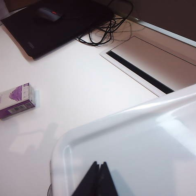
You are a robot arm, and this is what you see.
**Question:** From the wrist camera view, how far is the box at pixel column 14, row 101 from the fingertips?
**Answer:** 32.1 cm

